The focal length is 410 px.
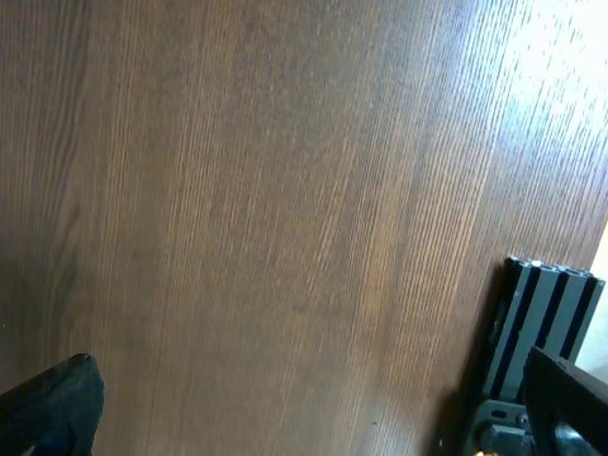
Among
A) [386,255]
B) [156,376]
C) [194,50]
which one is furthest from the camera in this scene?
[156,376]

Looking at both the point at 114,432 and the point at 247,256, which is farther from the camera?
the point at 114,432

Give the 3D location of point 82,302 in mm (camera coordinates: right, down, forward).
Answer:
(-176, 59, 322)

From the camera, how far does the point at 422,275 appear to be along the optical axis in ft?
1.017

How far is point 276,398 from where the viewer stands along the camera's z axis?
0.337 meters

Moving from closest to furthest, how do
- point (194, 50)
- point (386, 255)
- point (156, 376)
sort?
point (194, 50) < point (386, 255) < point (156, 376)

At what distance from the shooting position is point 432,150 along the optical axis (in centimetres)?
29.0

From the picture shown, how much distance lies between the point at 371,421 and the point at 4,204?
1.102 ft

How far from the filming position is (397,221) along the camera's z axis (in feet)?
0.989

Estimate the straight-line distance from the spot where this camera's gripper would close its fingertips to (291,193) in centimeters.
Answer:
21.3

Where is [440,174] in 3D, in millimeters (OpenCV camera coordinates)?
(97, -38, 293)

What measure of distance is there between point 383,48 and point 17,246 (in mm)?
310

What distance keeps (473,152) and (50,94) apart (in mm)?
303

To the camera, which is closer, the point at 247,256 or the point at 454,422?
the point at 247,256

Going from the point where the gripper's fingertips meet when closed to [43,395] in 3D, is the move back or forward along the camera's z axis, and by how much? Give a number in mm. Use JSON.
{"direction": "back", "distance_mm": 20}

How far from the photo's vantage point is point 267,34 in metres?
0.276

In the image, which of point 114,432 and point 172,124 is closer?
point 172,124

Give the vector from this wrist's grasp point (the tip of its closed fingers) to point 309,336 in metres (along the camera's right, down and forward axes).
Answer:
(0.006, 0.050, 0.228)

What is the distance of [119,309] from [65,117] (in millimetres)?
150

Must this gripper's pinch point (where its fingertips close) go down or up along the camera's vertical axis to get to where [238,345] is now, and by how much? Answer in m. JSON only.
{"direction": "down", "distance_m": 0.059}

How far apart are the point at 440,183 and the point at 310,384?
187mm

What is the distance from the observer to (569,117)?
283 millimetres

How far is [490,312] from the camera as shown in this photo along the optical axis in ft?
1.033

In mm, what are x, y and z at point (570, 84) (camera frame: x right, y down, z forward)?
(180, -97, 278)

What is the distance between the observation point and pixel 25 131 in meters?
0.293

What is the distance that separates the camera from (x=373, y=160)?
0.292 meters

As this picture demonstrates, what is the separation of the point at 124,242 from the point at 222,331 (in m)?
0.102
